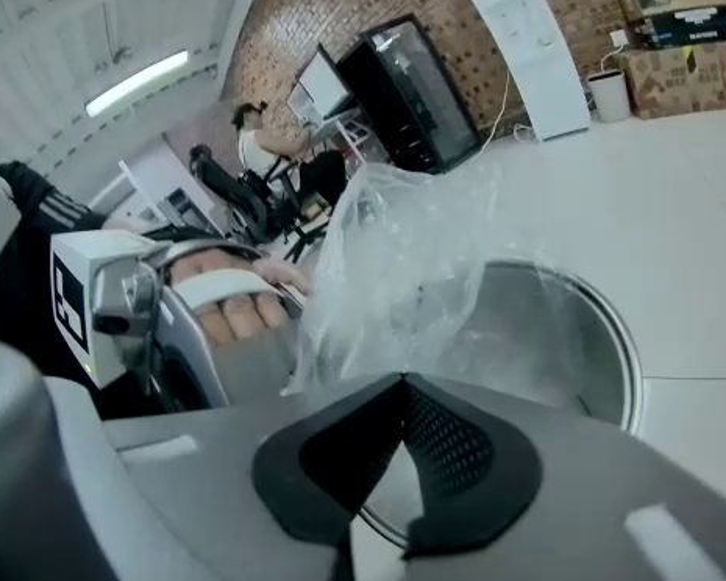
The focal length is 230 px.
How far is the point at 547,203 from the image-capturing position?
59.2 centimetres

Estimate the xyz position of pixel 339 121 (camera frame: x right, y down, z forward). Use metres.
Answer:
(-0.221, -1.277, 1.538)

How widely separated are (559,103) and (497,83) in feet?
1.95

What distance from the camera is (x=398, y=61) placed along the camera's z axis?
1.04m

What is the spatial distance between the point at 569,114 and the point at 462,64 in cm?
83.6

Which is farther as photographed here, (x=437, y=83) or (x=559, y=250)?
(x=437, y=83)

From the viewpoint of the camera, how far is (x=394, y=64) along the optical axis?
3.445 feet

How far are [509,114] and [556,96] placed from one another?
1.811 feet

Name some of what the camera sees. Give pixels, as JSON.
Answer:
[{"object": "film", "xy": [406, 258]}]

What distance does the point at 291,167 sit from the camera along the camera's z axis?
148.2 cm

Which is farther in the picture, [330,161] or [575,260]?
[330,161]

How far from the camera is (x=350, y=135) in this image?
1.65m

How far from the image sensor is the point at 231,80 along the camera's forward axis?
2328 mm

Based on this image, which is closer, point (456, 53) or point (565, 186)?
point (565, 186)

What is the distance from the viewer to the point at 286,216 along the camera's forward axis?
5.459ft

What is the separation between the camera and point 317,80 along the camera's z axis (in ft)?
4.41

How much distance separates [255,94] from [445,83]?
100.84 inches

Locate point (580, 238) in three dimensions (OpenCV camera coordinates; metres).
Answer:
(0.550, -0.120, 0.437)
